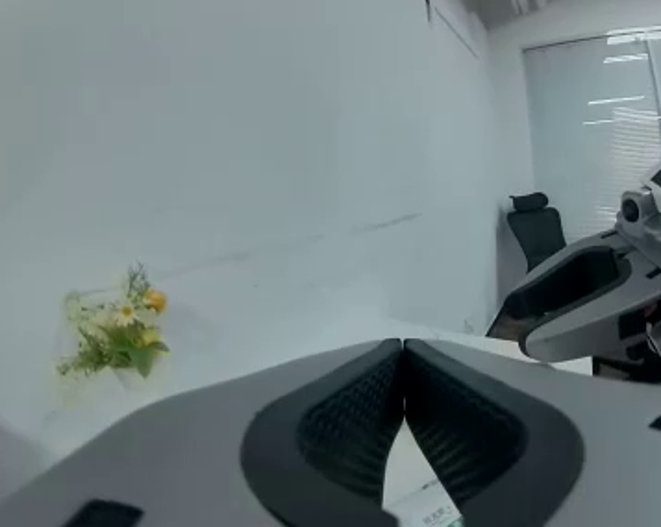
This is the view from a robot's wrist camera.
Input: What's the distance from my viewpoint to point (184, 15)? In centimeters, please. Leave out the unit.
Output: 36.8
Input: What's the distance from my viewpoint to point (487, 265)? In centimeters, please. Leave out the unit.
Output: 175.7
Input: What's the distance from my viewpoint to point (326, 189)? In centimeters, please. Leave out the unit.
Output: 67.7
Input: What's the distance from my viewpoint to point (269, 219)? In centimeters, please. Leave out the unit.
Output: 57.9
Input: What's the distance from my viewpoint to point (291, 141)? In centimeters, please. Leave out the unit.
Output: 58.3
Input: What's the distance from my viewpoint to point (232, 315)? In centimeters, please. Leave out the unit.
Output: 54.9
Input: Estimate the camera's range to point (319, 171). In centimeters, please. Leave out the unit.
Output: 65.2
